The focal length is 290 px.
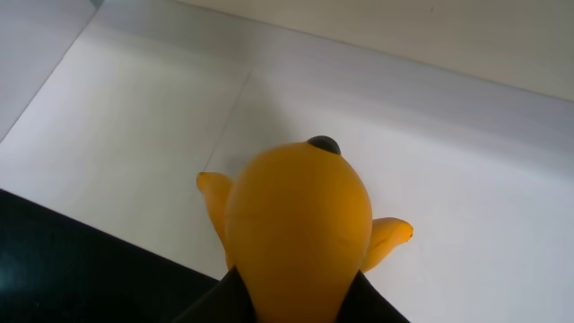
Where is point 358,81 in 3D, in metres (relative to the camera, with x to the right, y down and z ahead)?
(0.059, -0.061, 0.220)

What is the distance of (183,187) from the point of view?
198 mm

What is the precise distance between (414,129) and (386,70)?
52 mm

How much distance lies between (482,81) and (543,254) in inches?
4.82

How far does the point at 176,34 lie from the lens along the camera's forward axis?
24.7 centimetres

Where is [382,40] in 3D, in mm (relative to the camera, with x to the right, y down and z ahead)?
(76, -91, 217)

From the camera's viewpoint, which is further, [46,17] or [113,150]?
[46,17]

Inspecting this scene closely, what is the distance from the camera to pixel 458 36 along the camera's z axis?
0.191 metres

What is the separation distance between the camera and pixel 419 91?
0.213 metres

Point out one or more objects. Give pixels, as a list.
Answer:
- rounded orange plush toy [300,228]

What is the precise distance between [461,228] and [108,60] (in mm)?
292

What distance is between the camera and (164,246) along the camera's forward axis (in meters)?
0.184

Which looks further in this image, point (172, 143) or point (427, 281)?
point (172, 143)

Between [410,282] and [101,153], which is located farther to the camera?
[101,153]

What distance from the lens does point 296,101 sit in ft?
0.711

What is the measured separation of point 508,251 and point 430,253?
46 mm

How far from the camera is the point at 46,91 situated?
0.768 feet

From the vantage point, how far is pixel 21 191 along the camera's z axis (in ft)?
0.669
